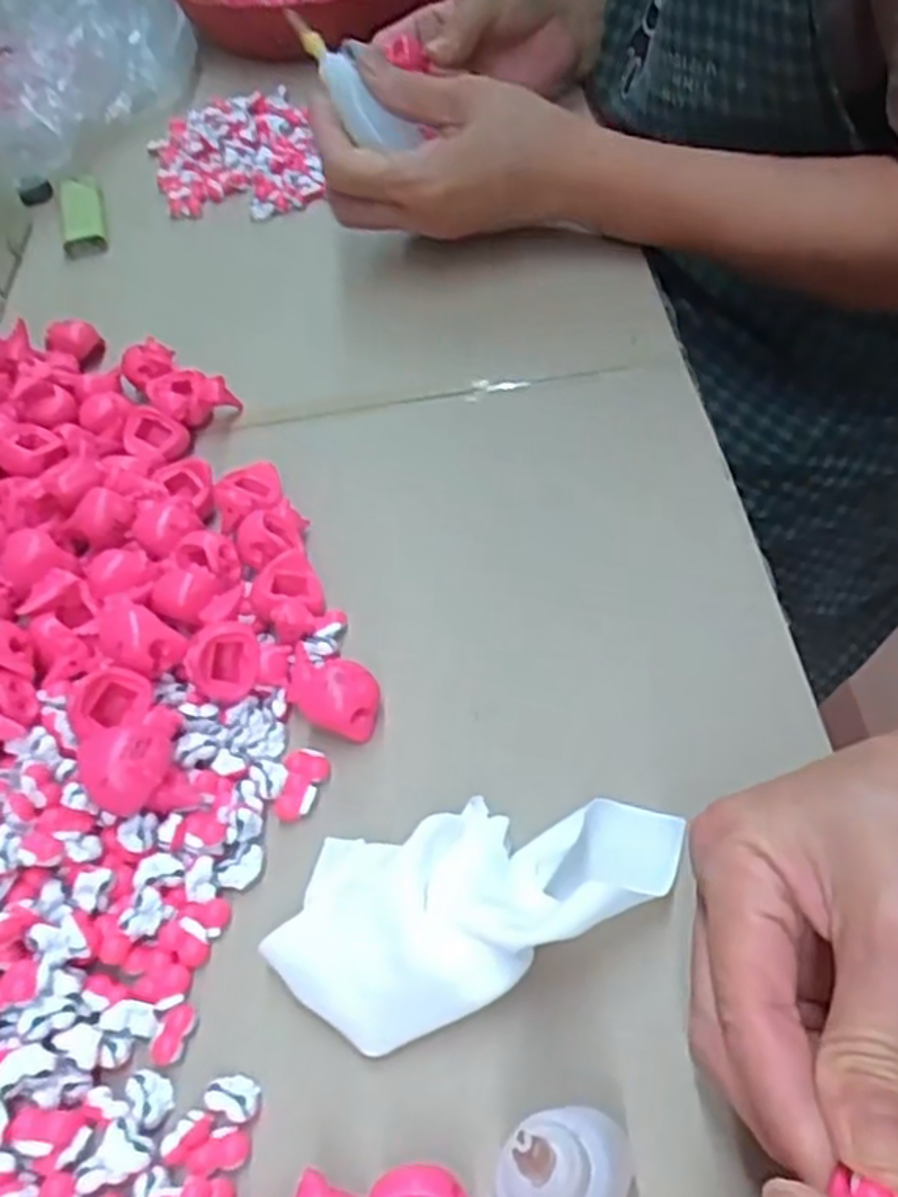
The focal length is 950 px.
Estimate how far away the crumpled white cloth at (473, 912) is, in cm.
26.5
